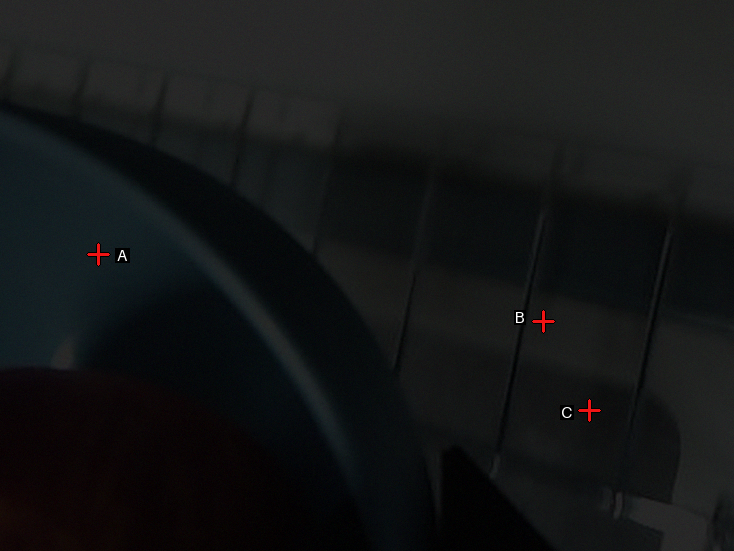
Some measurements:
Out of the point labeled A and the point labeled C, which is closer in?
the point labeled A
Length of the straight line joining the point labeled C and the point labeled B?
2.5 cm
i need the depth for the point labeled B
24.1 cm
